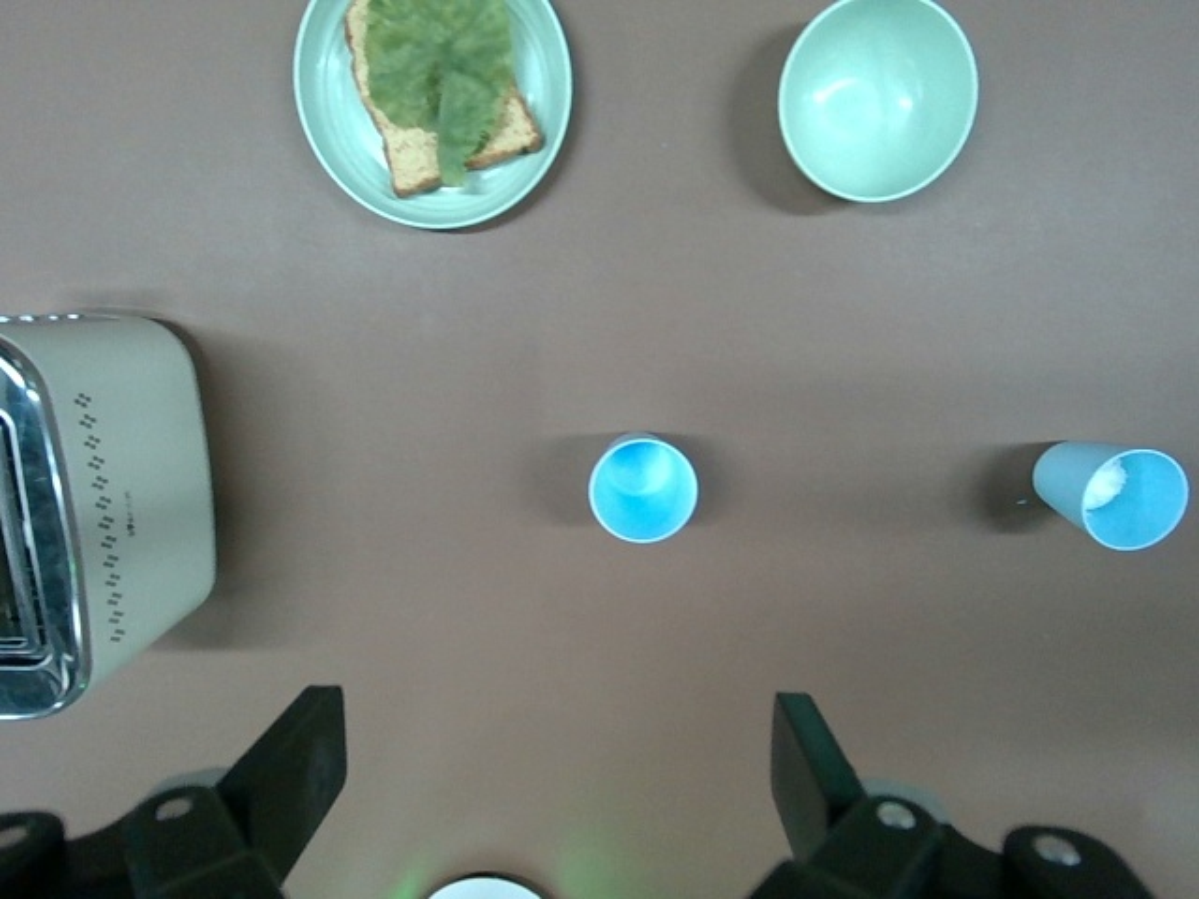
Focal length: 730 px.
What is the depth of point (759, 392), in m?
0.591
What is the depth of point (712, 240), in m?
0.565
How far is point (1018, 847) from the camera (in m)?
0.100
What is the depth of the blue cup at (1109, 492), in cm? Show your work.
Real span ≈ 7.6 cm
Opposite edges: (1103, 544), (1115, 445)
Apparent span = √((1115 - 1103)² + (544 - 445)²) = 100 px
Depth = focal length · real span / apparent span = 730 · 7.6 / 100 = 55.5 cm
